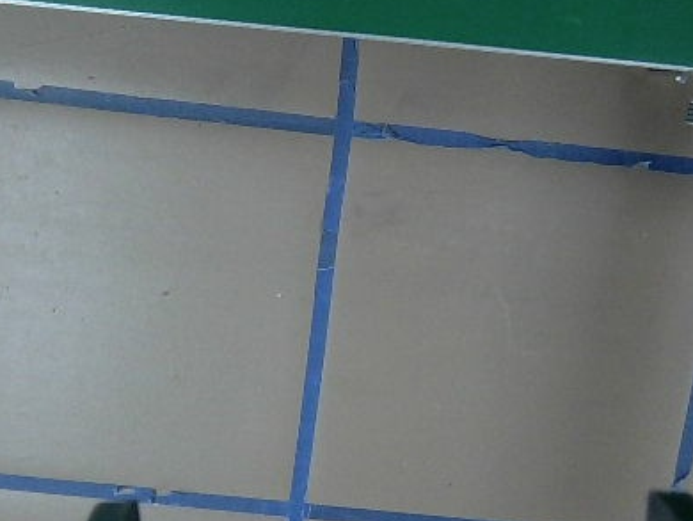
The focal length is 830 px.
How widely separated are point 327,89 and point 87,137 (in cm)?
14.2

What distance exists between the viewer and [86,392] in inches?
19.94

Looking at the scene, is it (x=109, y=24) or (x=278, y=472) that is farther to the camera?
(x=278, y=472)

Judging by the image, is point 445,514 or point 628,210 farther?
point 445,514

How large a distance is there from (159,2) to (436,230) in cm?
20.7

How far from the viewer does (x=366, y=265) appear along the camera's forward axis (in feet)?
1.63

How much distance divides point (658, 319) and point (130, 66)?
0.35 m

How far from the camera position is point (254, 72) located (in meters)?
0.47

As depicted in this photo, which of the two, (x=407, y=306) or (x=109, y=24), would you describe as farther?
(x=407, y=306)

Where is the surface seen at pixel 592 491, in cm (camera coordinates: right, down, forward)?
(15.5, 14.5, 53.3)

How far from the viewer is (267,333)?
0.50 metres

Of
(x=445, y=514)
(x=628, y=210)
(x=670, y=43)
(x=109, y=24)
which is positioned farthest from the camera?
(x=445, y=514)

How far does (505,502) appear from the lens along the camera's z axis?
53.2 centimetres

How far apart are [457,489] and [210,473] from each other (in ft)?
0.51

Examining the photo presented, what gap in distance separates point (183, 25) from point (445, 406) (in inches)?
10.88

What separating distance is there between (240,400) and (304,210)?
0.12m

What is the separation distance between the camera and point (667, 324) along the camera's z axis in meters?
0.51

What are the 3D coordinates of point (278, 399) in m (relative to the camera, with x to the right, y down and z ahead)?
(-0.042, 0.085, 0.512)

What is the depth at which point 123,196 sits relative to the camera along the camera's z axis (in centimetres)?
48.2

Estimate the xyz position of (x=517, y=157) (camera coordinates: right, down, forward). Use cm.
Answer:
(10.1, -6.1, 48.6)

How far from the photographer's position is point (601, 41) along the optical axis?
0.40 metres

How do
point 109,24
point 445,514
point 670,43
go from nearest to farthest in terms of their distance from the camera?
point 670,43 → point 109,24 → point 445,514

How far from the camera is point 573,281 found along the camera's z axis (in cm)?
50.4
